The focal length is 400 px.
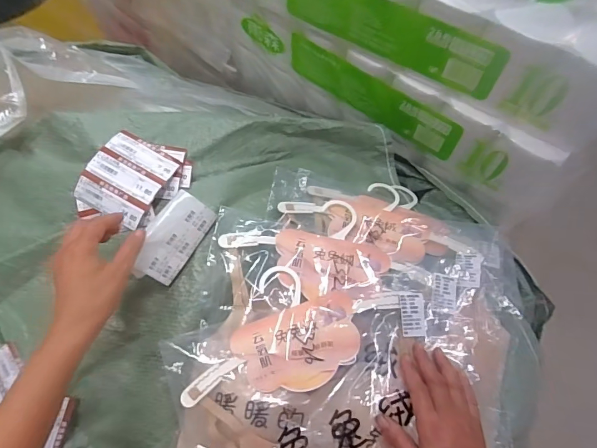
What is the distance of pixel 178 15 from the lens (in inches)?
37.55

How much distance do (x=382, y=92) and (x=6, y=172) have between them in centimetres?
59.1

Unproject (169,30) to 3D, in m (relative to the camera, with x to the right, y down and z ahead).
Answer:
(-0.333, -0.500, 1.031)

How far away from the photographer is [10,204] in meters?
0.579

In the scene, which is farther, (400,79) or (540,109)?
(400,79)

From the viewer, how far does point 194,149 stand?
54.9cm

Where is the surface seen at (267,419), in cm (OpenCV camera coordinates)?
(-3.5, 21.6, 44.0)

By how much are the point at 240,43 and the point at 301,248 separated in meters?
0.546

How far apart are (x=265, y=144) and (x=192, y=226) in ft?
0.616

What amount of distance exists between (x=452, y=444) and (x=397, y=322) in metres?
0.134

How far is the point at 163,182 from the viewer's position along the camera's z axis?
51.4cm

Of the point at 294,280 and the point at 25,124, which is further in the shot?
the point at 25,124

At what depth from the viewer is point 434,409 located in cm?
41.6

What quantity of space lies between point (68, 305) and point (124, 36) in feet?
4.071

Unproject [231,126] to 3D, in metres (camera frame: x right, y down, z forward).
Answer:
(-0.096, -0.139, 0.569)

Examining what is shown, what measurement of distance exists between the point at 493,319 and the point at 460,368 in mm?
100

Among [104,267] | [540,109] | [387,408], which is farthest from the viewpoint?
[540,109]

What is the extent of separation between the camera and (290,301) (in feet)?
1.564

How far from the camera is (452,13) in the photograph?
51.6 cm

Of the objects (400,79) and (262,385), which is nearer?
(262,385)

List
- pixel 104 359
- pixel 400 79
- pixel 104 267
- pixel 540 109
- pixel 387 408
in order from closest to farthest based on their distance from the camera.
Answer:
pixel 104 267, pixel 387 408, pixel 104 359, pixel 540 109, pixel 400 79

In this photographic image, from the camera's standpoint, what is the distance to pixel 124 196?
1.651 ft

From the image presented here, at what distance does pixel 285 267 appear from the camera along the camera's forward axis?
1.591 feet
